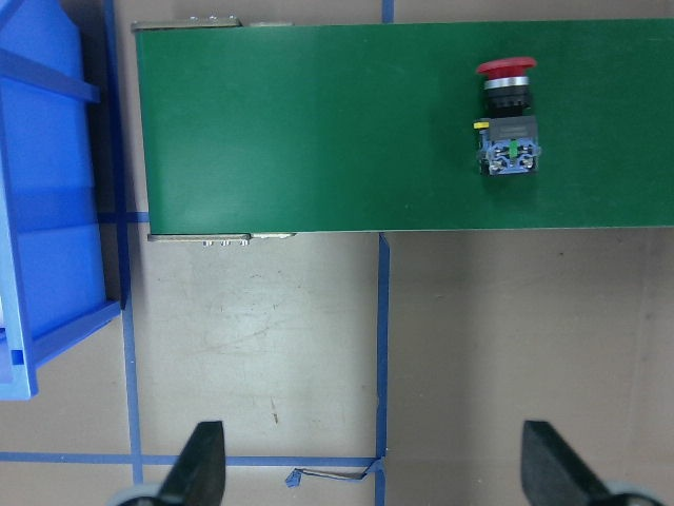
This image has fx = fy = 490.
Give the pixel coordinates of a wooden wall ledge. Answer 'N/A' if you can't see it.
N/A

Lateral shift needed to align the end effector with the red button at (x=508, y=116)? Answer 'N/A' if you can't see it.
right by 10.4 centimetres

